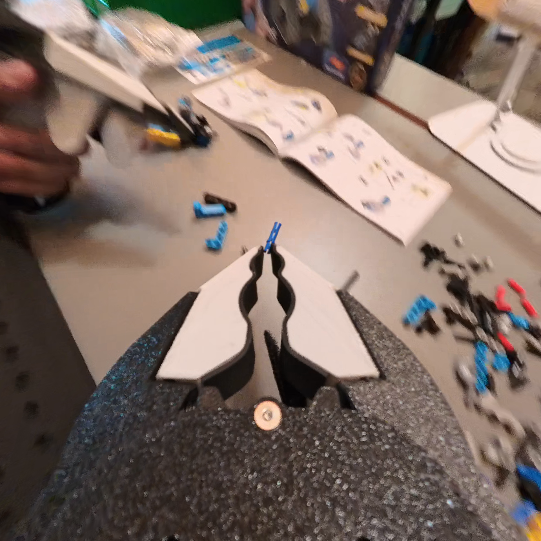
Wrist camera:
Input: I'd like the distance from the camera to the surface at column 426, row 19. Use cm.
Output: 136.7 centimetres
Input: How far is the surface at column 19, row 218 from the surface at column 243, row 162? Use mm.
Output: 239 millimetres
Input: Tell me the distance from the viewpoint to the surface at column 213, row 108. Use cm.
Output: 32.9 centimetres
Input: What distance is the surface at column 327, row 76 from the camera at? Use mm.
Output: 401 millimetres
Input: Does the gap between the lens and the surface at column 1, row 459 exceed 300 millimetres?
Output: no
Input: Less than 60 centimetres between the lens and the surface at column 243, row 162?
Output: yes
